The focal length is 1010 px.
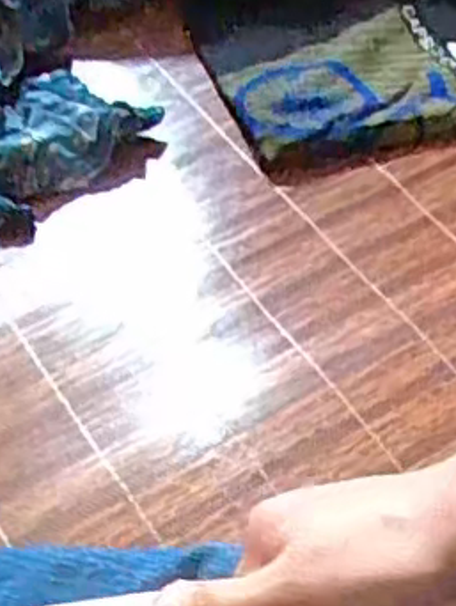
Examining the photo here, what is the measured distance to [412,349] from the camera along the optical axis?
539mm

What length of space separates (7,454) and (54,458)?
2.3cm

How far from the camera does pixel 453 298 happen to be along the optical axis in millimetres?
561

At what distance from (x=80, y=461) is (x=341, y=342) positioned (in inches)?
5.99

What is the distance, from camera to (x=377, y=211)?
599mm

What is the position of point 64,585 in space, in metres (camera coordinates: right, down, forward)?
(-0.072, 0.125, 0.433)

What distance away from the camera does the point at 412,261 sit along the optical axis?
57.7cm

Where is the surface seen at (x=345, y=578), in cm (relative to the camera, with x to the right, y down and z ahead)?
(3.9, 9.1, 33.1)

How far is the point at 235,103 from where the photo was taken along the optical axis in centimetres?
64.6

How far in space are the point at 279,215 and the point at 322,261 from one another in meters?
0.041

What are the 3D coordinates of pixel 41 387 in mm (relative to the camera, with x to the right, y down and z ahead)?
(-97, 44, 520)

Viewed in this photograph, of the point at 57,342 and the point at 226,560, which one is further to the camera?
the point at 57,342

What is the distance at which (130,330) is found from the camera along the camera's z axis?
1.777ft

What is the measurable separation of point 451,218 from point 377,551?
1.013 feet

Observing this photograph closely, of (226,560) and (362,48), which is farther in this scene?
(362,48)

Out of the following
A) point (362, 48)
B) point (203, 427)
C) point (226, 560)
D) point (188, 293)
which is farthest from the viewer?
point (362, 48)

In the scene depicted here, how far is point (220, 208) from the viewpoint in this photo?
0.601 metres

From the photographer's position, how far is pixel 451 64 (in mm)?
662

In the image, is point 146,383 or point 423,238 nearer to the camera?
point 146,383

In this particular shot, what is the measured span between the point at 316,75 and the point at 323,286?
0.161 m

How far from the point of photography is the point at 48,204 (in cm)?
59.0

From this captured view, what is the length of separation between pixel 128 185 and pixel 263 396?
0.168 meters

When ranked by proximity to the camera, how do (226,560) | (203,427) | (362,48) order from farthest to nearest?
1. (362,48)
2. (203,427)
3. (226,560)
